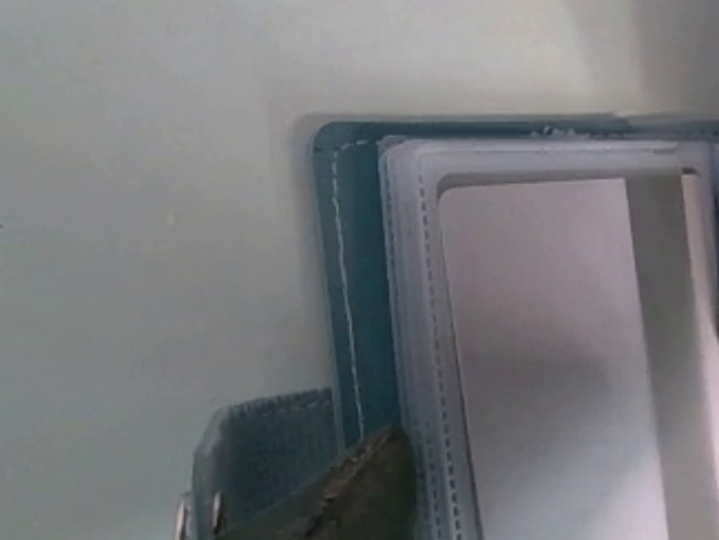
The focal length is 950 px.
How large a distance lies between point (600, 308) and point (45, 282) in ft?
0.276

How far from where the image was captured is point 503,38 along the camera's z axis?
168 mm

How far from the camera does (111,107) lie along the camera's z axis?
0.153 m

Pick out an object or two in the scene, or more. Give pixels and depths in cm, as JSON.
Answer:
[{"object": "open blue folding wallet", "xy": [348, 244], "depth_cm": 15.3}]

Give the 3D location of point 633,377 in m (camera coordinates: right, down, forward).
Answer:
(0.047, 0.018, 0.157)

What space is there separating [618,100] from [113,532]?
111 millimetres

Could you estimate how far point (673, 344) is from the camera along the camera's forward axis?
0.524 ft

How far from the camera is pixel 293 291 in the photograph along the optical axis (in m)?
0.157

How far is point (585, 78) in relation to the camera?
171mm

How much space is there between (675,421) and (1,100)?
0.115 m

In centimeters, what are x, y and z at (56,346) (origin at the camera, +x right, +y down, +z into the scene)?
(-4.2, 1.1, 14.9)

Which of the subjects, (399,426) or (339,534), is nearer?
(339,534)

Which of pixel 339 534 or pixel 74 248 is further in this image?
pixel 74 248

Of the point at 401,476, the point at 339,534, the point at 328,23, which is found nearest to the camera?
the point at 339,534

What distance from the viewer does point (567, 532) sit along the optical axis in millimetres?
152

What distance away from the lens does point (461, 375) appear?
5.90 inches

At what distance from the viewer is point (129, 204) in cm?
15.3

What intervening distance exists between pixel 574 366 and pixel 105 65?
8.4cm
